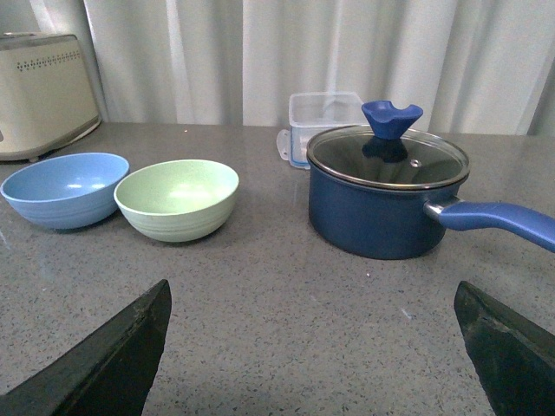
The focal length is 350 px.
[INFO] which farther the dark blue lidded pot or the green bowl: the green bowl
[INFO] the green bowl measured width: 5 inches
